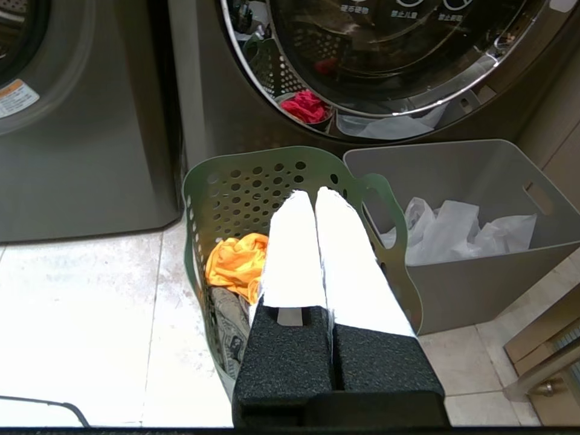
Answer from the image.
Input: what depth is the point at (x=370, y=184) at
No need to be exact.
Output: 58 centimeters or so.
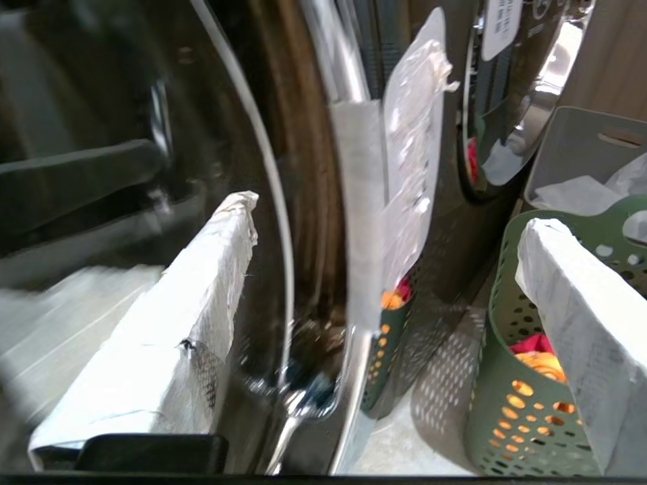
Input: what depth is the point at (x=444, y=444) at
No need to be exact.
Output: 62 centimeters or so.
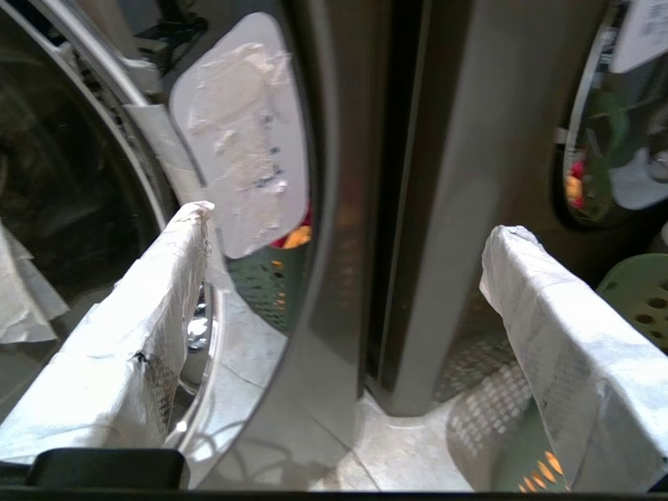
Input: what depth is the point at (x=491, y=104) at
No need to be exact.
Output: 27 centimeters or so.
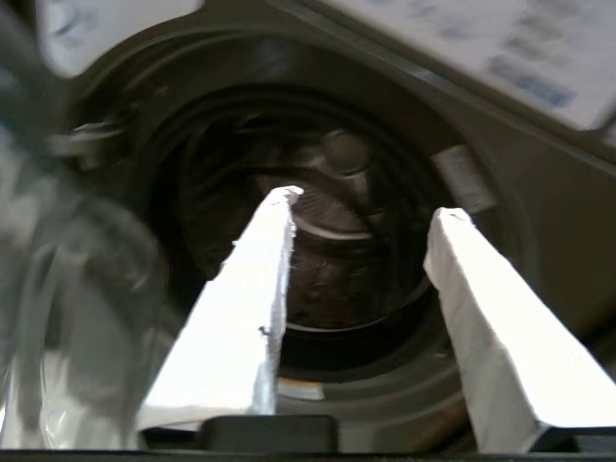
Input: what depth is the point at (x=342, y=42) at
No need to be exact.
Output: 30 centimeters or so.
